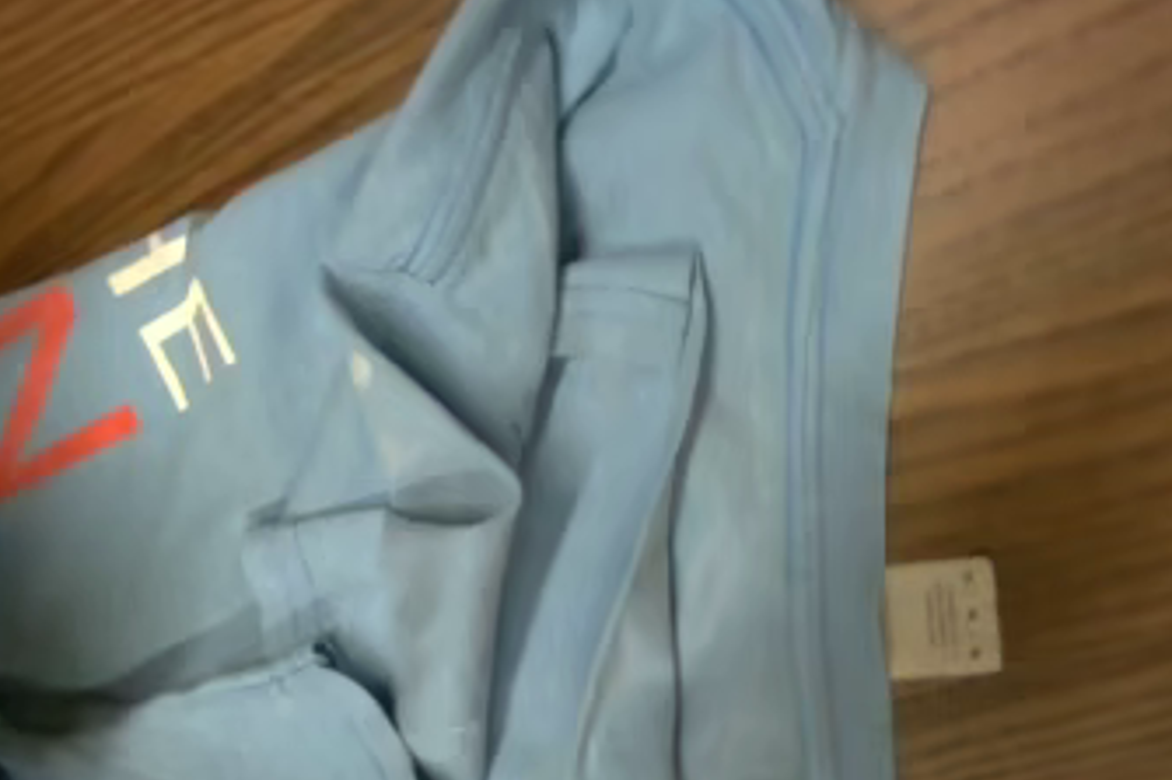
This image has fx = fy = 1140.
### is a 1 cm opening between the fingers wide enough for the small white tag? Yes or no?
no

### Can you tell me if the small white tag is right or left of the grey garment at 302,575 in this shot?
right

